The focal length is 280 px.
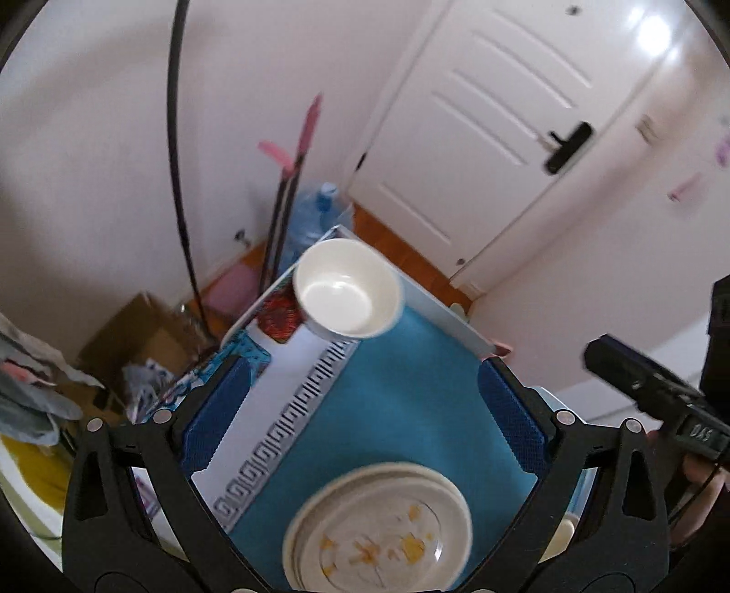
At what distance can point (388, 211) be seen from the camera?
1.534 m

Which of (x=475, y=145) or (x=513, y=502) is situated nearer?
(x=513, y=502)

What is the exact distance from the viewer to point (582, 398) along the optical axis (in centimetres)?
49.6

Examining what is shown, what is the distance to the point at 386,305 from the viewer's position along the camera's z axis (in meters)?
0.325

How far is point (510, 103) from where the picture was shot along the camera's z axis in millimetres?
818

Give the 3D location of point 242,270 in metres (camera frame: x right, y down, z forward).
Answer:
(-0.495, -0.082, 1.097)

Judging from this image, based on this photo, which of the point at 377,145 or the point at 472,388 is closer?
the point at 472,388

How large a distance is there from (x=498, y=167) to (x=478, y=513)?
1.196 m

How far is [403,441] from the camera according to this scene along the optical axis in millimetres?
295

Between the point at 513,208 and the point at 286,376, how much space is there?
1177mm

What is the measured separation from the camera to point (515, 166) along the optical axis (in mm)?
961

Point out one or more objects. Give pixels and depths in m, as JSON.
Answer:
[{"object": "teal tablecloth", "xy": [388, 411], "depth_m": 0.308}]

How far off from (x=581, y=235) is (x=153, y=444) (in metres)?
1.337

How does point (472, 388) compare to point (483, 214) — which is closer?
point (472, 388)

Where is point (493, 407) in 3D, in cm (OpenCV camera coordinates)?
(5.0, 4.4, 9.2)

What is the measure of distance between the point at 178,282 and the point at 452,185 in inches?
48.50

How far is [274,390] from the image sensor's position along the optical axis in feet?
0.890

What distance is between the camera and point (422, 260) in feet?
5.471
